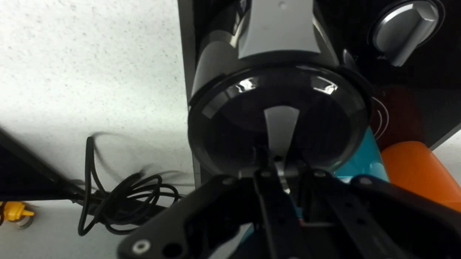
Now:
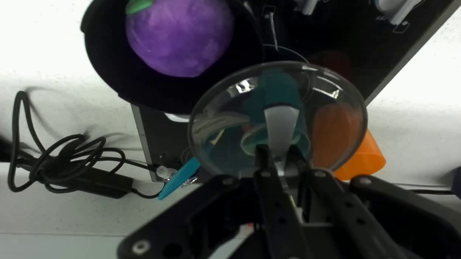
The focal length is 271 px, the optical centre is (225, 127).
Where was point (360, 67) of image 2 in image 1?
[439, 108]
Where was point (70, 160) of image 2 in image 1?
[127, 197]
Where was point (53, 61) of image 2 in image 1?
[123, 110]
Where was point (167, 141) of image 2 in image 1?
hidden
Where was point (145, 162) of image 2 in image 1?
hidden
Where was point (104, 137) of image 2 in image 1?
[158, 175]
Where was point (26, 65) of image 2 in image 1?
[98, 114]
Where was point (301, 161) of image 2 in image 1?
on the gripper
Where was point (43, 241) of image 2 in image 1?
out of view
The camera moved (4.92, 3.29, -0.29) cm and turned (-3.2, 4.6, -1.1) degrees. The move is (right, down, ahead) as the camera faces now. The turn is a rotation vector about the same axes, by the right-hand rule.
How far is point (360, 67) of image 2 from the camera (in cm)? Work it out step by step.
Same point in image 1: (439, 108)
Lens distortion: small
Corrected for the turn = (439, 108) rotated by (3.2, -4.6, 1.1) degrees = (407, 98)
Parallax in x = 407 - 360 = 47 px
Pixels from centre = 407 - 225 = 182 px
Depth = (focal length * move right - pixels from centre * move ahead) / parallax = (271 * 4.92 - 182 * (-0.29)) / 47 = (1333.32 - (-52.78)) / 47 = 1386.1 / 47 = 29.5 cm
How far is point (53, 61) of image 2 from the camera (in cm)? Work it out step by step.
Same point in image 1: (123, 110)
Lens distortion: small
Corrected for the turn = (123, 110) rotated by (3.2, -4.6, 1.1) degrees = (97, 92)
Parallax in x = 97 - 53 = 44 px
Pixels from centre = 97 - 225 = -128 px
Depth = (focal length * move right - pixels from centre * move ahead) / parallax = (271 * 4.92 - (-128) * (-0.29)) / 44 = (1333.32 - 37.12) / 44 = 1296.2 / 44 = 29.5 cm
